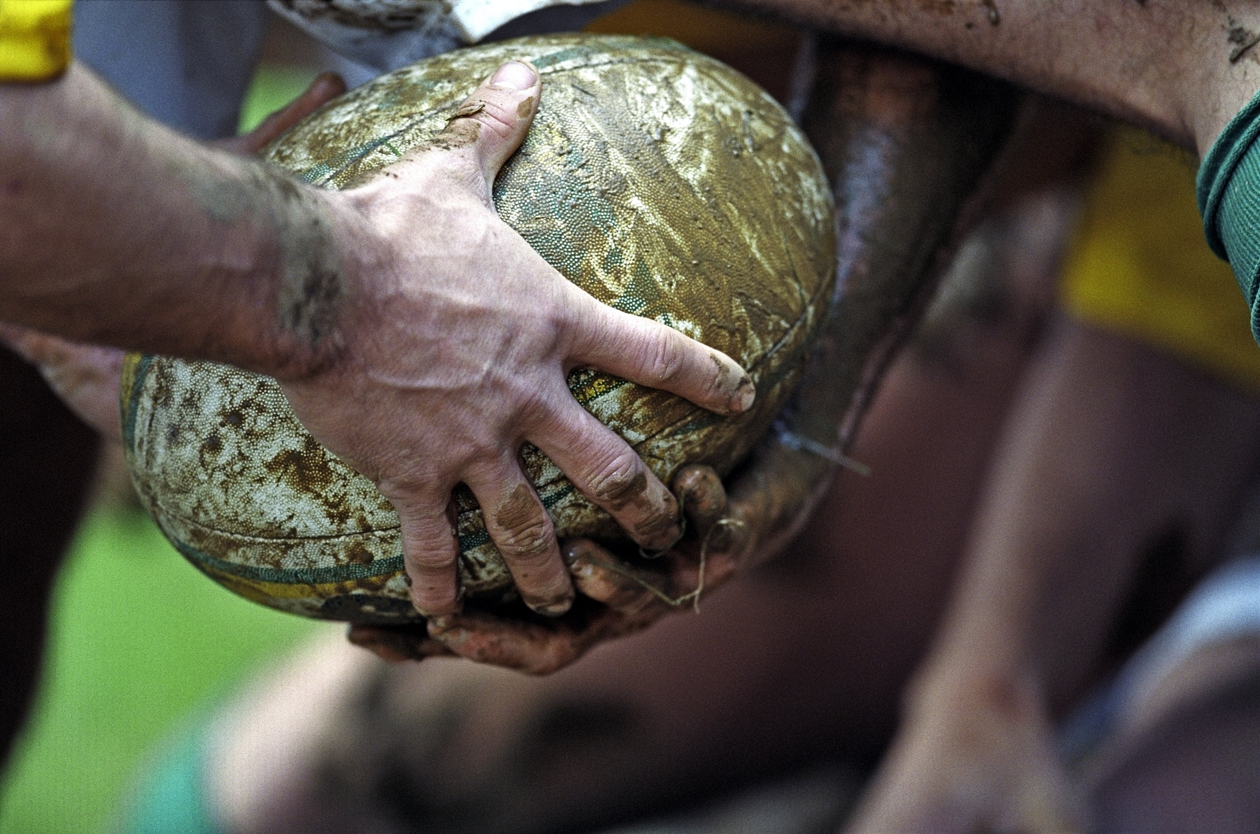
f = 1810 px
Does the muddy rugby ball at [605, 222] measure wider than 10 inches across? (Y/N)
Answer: N
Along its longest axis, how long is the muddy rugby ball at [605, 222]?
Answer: 10.6 inches
